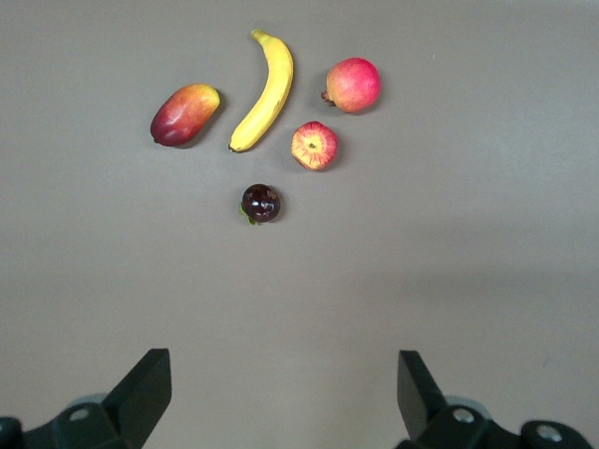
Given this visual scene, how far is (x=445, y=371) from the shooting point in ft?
2.108

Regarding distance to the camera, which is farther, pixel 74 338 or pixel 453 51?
pixel 74 338

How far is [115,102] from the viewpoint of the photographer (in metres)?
0.647

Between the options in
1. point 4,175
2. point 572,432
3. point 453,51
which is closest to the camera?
point 572,432

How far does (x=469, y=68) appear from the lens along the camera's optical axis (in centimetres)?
58.8

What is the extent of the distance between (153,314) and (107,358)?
0.127m

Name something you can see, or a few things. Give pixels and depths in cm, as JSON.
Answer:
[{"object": "apple", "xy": [314, 145], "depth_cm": 56.1}, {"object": "banana", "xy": [265, 90], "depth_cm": 58.5}]

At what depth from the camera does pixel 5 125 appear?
0.669 metres

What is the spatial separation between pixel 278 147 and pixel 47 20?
43.8cm

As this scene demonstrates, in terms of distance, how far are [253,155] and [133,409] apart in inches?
21.40

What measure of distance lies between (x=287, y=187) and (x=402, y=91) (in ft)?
0.778

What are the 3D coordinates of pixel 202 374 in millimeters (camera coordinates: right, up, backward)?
(-171, -267, -686)

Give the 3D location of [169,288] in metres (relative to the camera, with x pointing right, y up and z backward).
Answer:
(-0.224, -0.111, -0.674)

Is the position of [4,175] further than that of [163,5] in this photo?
Yes

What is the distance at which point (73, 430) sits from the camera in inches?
3.90

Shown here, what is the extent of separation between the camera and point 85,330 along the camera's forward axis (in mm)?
698

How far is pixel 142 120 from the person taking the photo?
0.646m

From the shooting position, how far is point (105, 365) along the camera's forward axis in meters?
0.702
